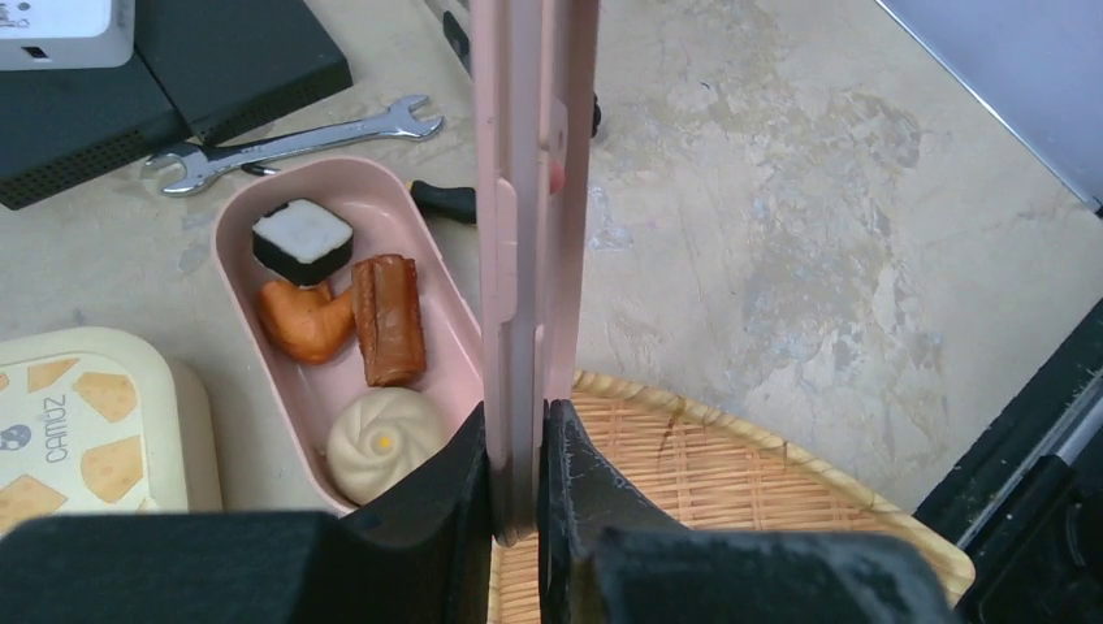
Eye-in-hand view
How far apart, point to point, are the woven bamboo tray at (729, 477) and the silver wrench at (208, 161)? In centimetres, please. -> 34.9 centimetres
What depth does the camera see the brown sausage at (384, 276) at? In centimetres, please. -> 30.1 centimetres
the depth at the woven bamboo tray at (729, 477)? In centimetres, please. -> 30.1 centimetres
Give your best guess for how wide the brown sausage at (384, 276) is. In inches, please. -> 1.3 inches
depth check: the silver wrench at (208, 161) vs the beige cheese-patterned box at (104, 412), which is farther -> The silver wrench
